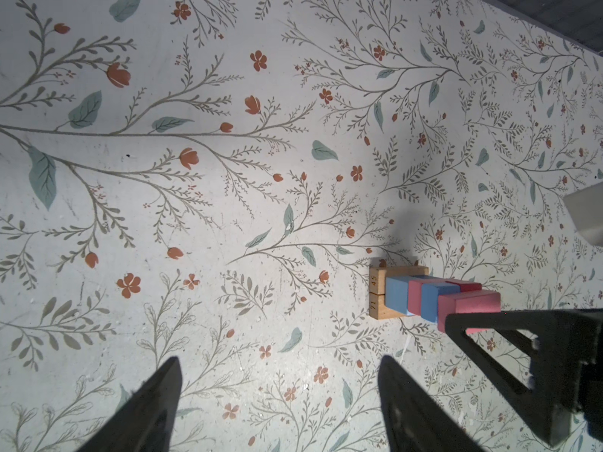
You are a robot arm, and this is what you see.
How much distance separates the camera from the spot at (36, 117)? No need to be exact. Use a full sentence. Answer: The depth of the spot at (36, 117) is 16 cm.
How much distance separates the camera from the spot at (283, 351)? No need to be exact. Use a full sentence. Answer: The depth of the spot at (283, 351) is 24 cm.
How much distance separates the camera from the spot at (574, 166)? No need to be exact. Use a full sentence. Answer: The depth of the spot at (574, 166) is 49 cm.
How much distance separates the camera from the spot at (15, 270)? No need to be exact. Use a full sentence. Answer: The depth of the spot at (15, 270) is 16 cm.
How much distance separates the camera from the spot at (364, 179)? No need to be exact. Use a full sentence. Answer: The depth of the spot at (364, 179) is 29 cm.
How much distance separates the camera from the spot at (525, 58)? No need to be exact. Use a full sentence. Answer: The depth of the spot at (525, 58) is 43 cm.
